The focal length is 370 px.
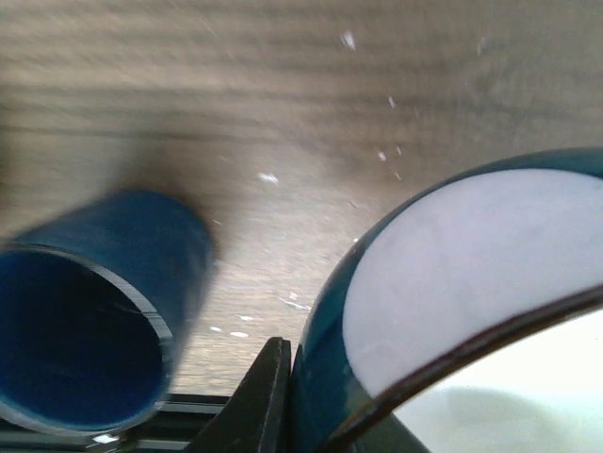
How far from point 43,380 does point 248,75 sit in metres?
0.171

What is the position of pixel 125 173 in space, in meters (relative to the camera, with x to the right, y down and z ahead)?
(-0.095, -0.029, 0.201)

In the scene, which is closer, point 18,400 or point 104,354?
point 18,400

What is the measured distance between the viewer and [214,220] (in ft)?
0.685

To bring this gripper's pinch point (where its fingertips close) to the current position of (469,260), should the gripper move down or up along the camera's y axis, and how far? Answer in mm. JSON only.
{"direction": "up", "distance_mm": 28}

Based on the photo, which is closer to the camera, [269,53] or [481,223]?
[481,223]

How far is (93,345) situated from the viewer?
186mm

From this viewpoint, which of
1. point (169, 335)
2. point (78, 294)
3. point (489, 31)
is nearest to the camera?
point (169, 335)

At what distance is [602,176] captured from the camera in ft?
0.230

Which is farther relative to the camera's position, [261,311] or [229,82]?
[261,311]

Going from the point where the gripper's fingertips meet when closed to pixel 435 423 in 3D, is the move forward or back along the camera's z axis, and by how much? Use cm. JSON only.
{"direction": "forward", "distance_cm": 2.5}

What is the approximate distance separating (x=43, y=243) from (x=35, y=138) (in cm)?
10.3

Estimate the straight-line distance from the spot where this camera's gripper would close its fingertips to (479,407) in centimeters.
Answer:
6.9

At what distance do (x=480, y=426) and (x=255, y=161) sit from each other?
0.151m

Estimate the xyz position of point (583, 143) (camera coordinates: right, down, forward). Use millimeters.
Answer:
(146, -42, 187)

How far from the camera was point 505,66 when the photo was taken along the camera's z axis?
176 mm

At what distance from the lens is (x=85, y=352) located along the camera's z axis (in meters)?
0.182

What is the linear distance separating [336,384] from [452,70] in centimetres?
16.6

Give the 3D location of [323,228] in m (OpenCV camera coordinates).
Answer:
(0.014, 0.001, 0.209)

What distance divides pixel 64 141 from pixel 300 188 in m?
0.129

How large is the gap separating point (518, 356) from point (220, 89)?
17.0 cm

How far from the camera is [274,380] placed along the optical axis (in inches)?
2.68

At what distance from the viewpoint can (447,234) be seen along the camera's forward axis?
0.077 meters

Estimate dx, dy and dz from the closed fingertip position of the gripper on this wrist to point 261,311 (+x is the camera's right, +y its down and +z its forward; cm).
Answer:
(-2.5, 1.9, 13.4)

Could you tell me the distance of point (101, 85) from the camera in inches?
7.27

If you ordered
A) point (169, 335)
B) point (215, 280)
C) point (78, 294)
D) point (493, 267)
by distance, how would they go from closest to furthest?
point (493, 267) → point (169, 335) → point (78, 294) → point (215, 280)

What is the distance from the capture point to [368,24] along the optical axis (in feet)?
0.562
